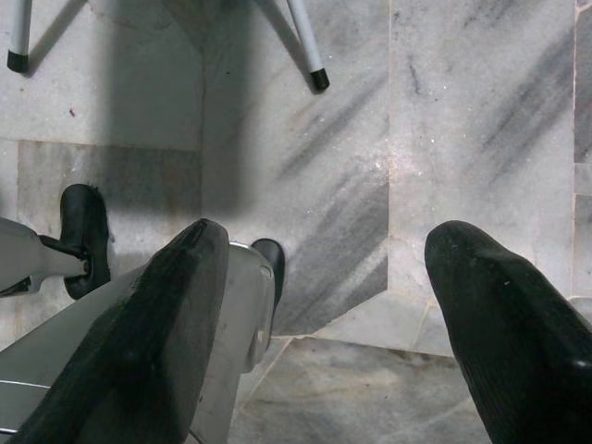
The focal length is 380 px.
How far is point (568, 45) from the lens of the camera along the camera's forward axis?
0.630 m

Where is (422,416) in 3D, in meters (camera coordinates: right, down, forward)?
(0.230, 0.348, 0.644)

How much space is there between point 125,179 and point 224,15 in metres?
0.326

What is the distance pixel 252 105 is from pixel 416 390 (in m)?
0.567

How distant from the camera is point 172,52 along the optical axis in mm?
631

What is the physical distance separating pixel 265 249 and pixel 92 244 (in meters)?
0.279

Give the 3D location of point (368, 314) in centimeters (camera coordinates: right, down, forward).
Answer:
(13.4, 16.9, 64.1)

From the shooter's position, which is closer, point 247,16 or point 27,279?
point 27,279

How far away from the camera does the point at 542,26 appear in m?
0.627

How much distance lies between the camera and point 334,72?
0.627 meters

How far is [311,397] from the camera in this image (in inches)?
25.43

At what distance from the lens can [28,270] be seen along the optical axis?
1.413 ft

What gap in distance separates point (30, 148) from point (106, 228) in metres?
0.188

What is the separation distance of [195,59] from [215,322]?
63.0 cm

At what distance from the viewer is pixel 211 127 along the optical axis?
2.086ft

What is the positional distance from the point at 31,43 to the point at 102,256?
1.241 ft

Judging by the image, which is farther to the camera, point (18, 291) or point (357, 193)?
point (357, 193)

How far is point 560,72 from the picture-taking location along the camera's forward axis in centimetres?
63.0

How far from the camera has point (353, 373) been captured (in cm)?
64.4

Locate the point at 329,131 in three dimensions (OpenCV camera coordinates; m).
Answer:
(0.066, -0.145, 0.633)
